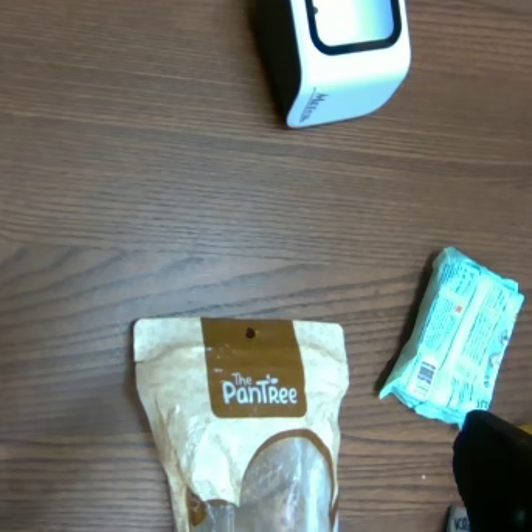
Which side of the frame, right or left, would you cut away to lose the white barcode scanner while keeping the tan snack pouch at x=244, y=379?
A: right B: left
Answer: A
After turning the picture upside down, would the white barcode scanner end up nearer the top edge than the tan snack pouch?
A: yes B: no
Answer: B
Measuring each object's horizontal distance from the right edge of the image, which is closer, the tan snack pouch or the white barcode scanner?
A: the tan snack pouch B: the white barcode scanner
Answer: B
